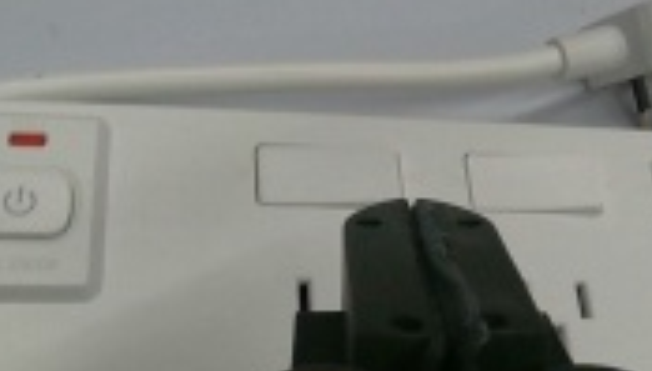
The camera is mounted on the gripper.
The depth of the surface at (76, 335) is 143 millimetres.
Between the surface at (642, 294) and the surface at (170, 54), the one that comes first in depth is the surface at (642, 294).
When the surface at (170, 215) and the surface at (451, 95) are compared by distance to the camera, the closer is the surface at (170, 215).
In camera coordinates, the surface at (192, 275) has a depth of 151 millimetres.
